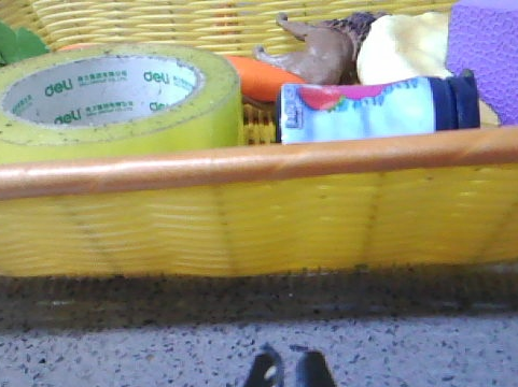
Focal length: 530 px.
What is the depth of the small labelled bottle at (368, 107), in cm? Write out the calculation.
Real size ≈ 8.2 cm
Endpoints: (277, 114), (478, 100)
Size in pixels = sqrt((478 - 277)^2 + (114 - 100)^2) = 201 px
Distance from the camera = focal length * real size / size in pixels = 530 * 8.2 / 201 = 21.6 cm
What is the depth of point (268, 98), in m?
0.30
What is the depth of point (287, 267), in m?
0.19
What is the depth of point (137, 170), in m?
0.14
